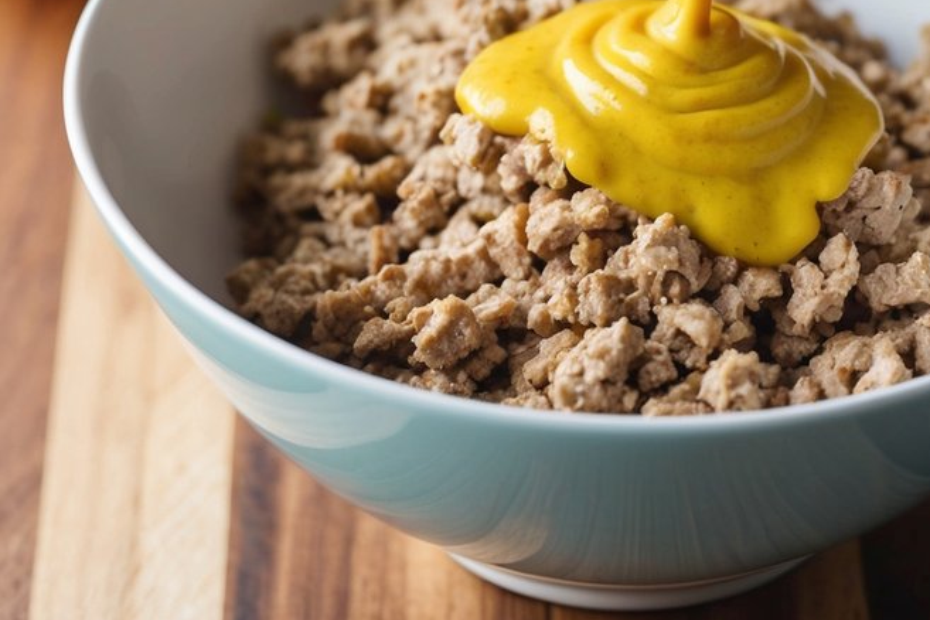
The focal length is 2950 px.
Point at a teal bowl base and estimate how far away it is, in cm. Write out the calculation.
Position in the image: (624, 592)
Endpoints: (453, 558), (800, 565)
Size in pixels = sqrt((800 - 453)**2 + (565 - 558)**2) = 347 px
Actual size ~ 6.8 cm
Depth = focal length * actual size / size in pixels = 2950 * 6.8 / 347 = 57.8 cm
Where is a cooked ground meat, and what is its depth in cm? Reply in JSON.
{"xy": [607, 273], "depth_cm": 56.4}
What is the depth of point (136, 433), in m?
0.629
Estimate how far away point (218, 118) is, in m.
0.652
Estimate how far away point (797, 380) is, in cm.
56.6
